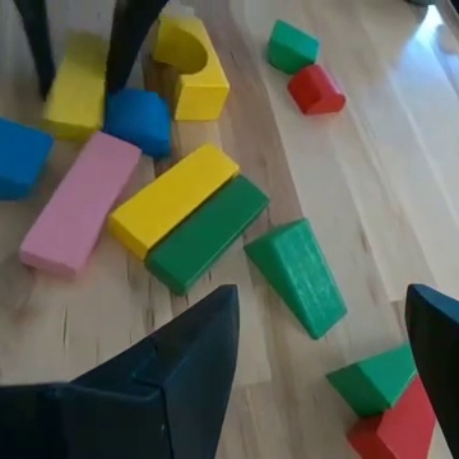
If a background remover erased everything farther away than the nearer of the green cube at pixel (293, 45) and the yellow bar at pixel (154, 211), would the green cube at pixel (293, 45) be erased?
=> yes
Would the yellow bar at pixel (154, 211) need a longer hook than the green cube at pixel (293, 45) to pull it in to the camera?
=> no
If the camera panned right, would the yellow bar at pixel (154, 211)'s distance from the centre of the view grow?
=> yes
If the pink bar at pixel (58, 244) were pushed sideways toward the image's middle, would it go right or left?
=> right
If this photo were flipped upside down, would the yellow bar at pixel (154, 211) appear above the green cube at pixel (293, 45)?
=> yes
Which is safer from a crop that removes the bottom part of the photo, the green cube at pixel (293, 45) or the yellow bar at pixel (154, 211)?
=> the green cube
